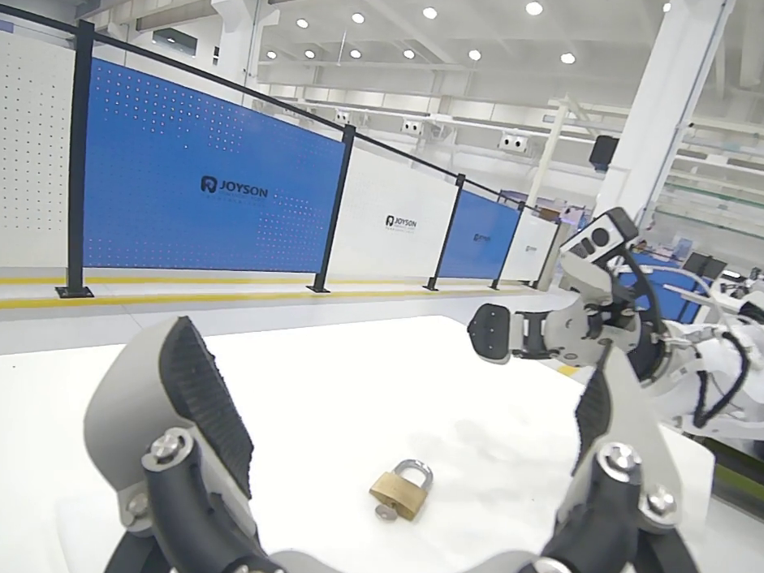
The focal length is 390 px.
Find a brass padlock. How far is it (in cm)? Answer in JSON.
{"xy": [405, 492], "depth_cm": 34.3}
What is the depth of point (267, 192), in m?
2.315
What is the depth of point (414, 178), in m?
3.209
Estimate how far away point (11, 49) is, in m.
1.282
